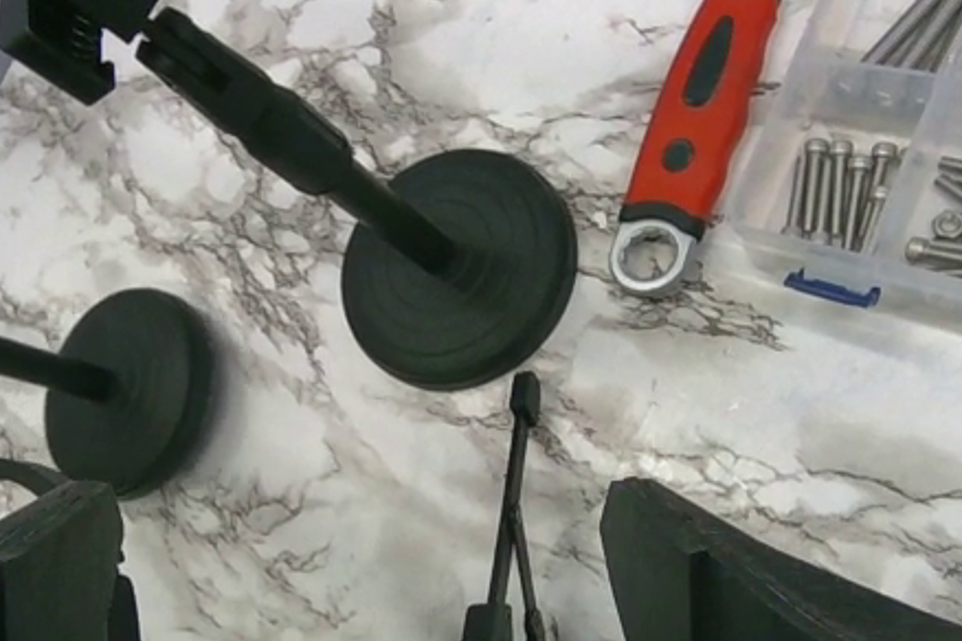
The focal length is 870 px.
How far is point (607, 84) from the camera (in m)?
0.375
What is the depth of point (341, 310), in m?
0.415
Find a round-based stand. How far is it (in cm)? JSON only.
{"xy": [444, 334], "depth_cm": 36.6}
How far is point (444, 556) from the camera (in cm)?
36.0
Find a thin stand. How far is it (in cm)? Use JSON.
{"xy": [464, 246], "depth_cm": 36.8}
